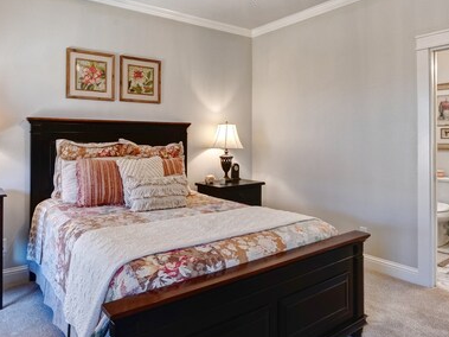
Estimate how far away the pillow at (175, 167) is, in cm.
329.6
